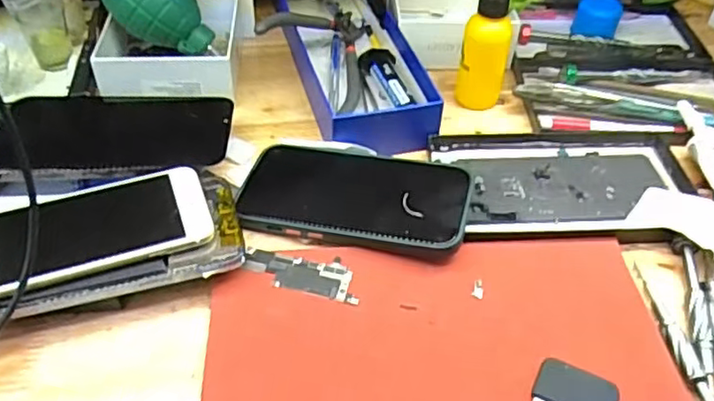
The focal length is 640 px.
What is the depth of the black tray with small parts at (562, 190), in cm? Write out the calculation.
Edges: (430, 160), (672, 153)
Real size across the line of sight ≈ 17.0 cm
Apparent size = √((672 - 430)² + (160 - 153)²) = 242 px
Depth = focal length · real size / apparent size = 640 · 17.0 / 242 = 45.0 cm
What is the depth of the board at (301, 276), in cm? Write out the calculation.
Edges: (245, 257), (350, 282)
Real size across the line of sight ≈ 6.4 cm
Apparent size = √((350 - 245)² + (282 - 257)²) = 108 px
Depth = focal length · real size / apparent size = 640 · 6.4 / 108 = 37.9 cm
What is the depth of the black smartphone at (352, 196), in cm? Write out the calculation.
Edges: (244, 181), (466, 217)
Real size across the line of sight ≈ 14.6 cm
Apparent size = √((466 - 244)² + (217 - 181)²) = 225 px
Depth = focal length · real size / apparent size = 640 · 14.6 / 225 = 41.5 cm
